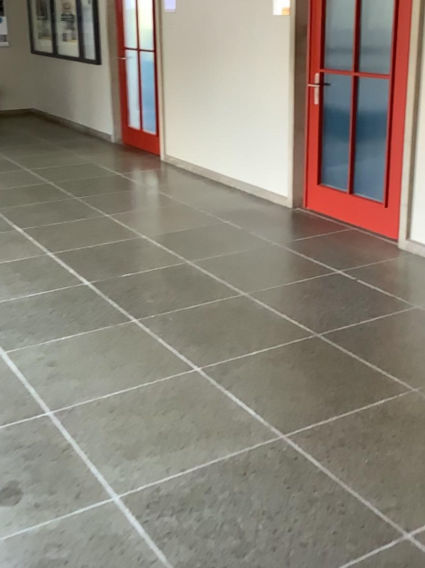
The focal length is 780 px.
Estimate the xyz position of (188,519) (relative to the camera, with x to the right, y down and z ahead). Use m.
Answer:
(-0.08, 0.76, 2.62)

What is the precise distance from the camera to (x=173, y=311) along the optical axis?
4263 millimetres

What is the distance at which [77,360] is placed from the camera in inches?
147

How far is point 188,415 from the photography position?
3.23m

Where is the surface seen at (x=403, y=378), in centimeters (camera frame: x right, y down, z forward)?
(84, 41, 347)

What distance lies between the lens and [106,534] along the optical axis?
8.37ft

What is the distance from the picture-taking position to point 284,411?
3.24 m

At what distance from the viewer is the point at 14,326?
4.08 m

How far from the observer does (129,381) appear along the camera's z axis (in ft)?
11.5

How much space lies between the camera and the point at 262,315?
419cm

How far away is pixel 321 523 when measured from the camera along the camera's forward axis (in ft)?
8.48
